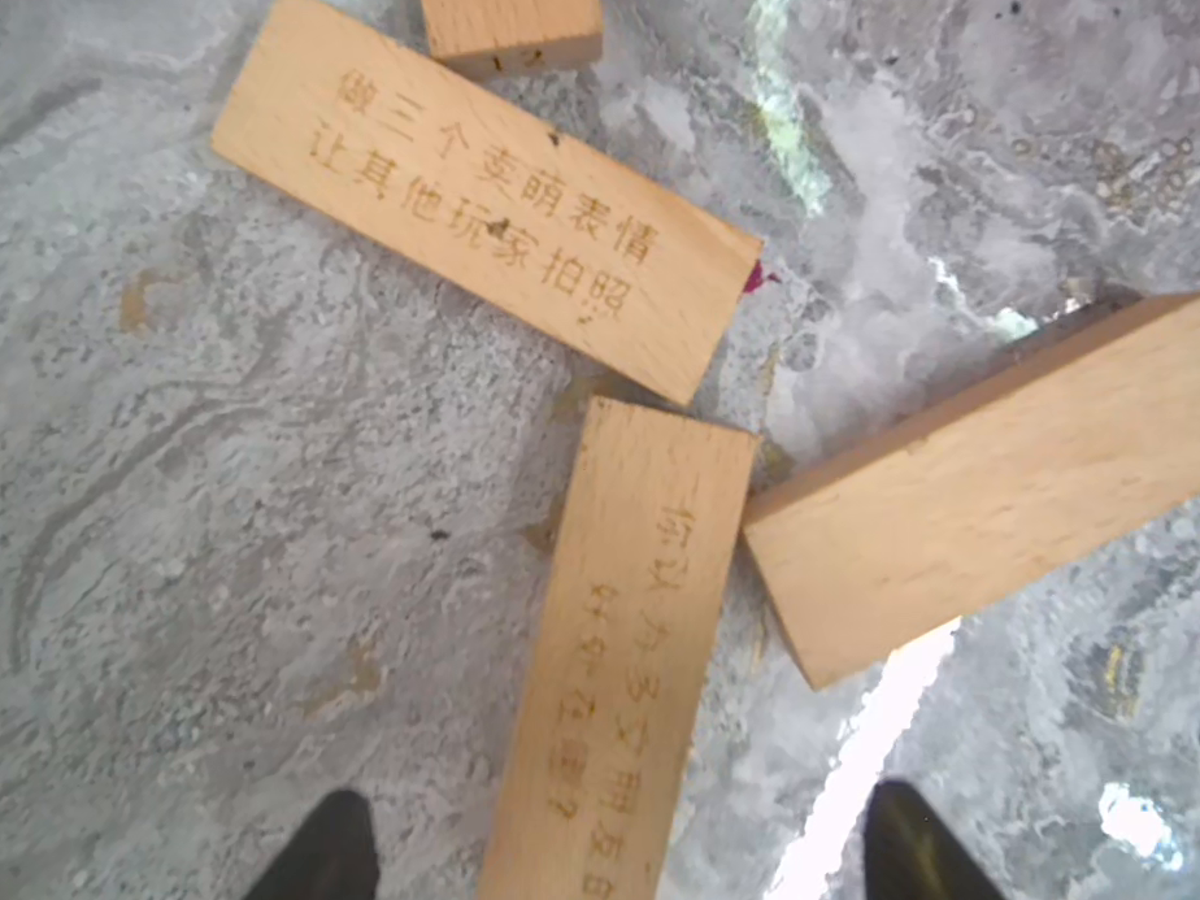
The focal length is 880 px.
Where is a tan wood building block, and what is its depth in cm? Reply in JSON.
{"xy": [1120, 422], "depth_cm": 12.5}
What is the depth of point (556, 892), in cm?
12.2
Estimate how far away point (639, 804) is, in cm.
12.3
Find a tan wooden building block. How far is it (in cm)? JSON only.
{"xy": [350, 120], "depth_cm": 12.0}
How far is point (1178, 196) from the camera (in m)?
0.140
